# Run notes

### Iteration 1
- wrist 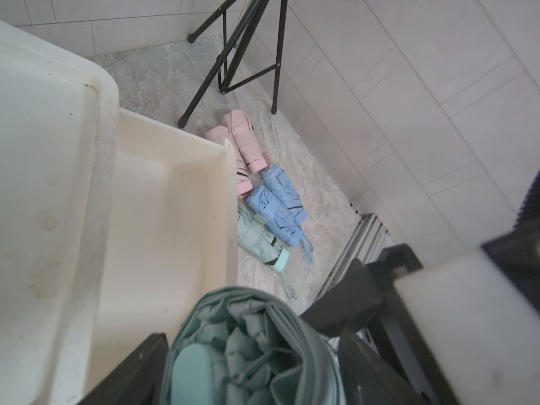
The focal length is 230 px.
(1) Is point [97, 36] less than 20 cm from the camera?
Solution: No.
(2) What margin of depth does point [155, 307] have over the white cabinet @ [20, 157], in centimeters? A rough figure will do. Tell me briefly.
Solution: Approximately 9 cm.
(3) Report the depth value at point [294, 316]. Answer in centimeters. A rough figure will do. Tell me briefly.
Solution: Estimated at 8 cm.
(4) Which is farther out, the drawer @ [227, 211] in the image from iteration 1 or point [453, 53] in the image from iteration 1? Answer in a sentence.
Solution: Point [453, 53] in the image from iteration 1 lies farther out.

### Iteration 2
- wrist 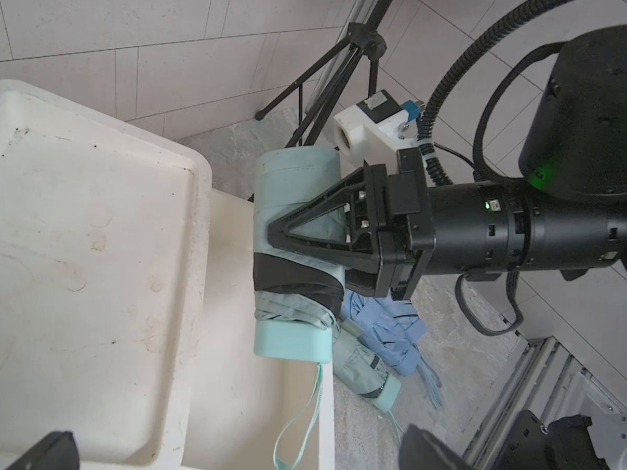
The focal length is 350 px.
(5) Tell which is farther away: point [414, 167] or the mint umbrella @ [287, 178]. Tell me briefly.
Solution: The mint umbrella @ [287, 178], I'd say.
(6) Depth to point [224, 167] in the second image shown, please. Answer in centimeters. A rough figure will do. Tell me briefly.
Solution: 69 cm, roughly.
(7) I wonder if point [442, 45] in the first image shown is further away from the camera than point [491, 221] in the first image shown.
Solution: No.
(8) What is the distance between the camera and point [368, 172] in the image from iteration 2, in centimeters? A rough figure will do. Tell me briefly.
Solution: Estimated at 25 cm.
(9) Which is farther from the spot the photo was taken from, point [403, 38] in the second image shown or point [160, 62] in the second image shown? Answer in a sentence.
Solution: The farther one is point [403, 38] in the second image shown.
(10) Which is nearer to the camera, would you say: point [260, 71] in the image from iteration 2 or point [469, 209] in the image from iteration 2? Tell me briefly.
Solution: Looks like point [469, 209] in the image from iteration 2.
